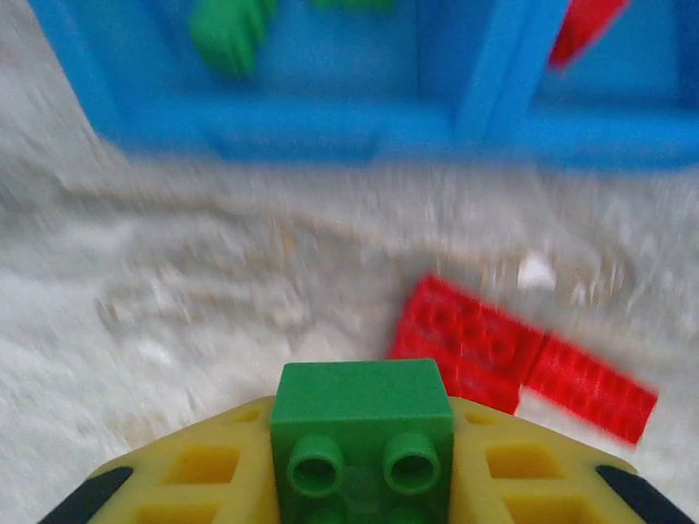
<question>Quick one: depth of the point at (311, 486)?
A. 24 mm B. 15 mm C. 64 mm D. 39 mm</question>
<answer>C</answer>
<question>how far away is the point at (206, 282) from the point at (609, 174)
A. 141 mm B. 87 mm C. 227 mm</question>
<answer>C</answer>
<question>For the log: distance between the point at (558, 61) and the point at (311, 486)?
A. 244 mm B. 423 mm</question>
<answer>A</answer>
